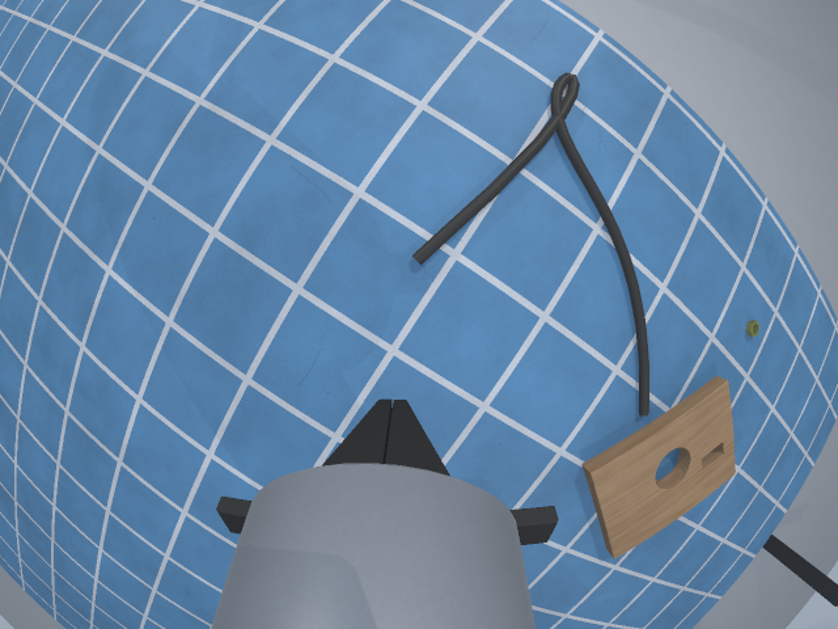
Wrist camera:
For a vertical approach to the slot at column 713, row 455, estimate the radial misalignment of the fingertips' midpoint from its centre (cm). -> 20.7 cm.
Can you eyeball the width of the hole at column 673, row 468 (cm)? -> 2.8 cm.
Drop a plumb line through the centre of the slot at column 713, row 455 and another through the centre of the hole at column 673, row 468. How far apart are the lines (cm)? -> 3.6 cm.
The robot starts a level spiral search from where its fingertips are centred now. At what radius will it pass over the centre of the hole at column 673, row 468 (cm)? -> 17.4 cm.
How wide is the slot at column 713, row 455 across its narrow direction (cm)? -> 1.0 cm.
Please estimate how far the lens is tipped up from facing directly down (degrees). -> 7 degrees.
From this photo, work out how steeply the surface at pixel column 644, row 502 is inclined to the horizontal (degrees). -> 0 degrees.
